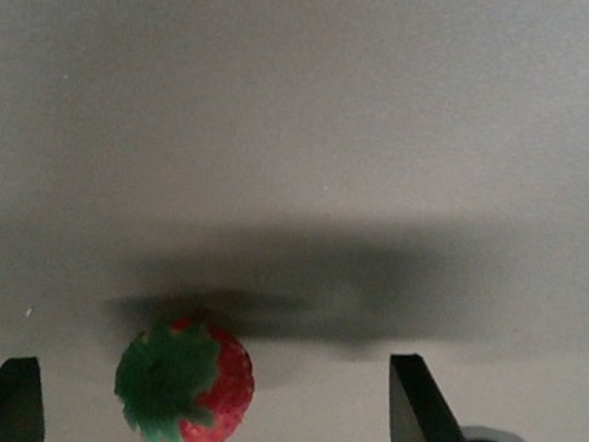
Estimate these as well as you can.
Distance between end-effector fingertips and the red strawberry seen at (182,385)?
Close to 15 mm.
